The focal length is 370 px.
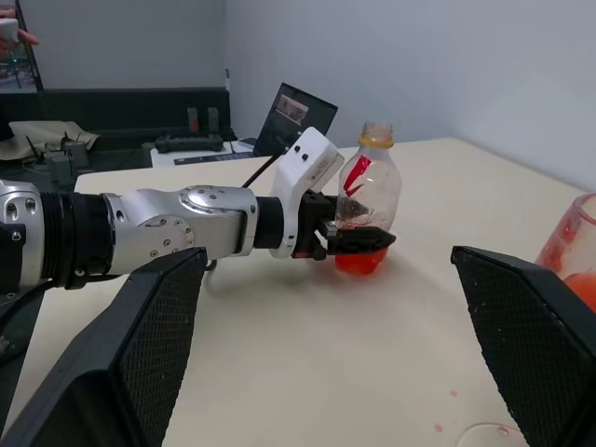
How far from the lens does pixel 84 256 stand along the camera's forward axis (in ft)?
0.779

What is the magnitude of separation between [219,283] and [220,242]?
82mm

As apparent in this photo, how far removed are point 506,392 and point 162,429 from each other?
0.236 feet

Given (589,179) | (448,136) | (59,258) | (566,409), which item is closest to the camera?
(566,409)

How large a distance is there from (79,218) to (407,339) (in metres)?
0.272

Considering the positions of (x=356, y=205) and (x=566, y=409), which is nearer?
(x=566, y=409)

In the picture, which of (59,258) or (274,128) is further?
(274,128)

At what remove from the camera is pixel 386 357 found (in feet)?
0.985

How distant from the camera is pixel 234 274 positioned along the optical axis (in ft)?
1.241

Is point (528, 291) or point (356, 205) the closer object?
point (528, 291)

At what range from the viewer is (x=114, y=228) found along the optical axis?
0.799 feet

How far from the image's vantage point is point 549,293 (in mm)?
69

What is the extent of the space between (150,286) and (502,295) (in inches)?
2.90

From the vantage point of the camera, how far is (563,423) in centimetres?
6.3

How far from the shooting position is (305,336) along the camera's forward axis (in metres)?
0.315

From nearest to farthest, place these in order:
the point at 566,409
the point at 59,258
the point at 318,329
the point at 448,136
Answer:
the point at 566,409 → the point at 59,258 → the point at 318,329 → the point at 448,136

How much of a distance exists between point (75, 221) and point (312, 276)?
226 mm

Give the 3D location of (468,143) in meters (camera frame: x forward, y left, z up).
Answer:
(0.793, -0.381, 0.173)

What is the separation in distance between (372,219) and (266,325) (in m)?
0.133

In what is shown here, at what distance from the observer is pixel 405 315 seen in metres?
0.342

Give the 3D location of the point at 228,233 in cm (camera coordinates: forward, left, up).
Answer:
(29.7, 5.2, -0.8)

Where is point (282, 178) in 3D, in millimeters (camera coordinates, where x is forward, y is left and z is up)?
(313, 9, 38)

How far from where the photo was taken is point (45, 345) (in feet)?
0.947
